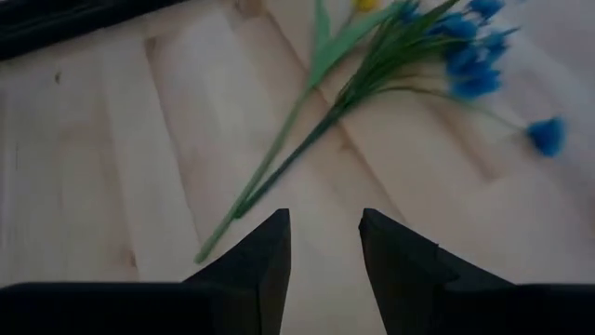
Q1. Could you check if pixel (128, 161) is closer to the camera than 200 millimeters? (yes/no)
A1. No.

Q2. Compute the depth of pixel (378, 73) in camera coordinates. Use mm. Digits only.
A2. 270

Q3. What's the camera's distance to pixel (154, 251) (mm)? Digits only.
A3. 213

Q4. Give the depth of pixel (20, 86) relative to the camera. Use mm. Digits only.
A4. 297

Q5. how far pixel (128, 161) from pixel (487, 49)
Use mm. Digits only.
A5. 315

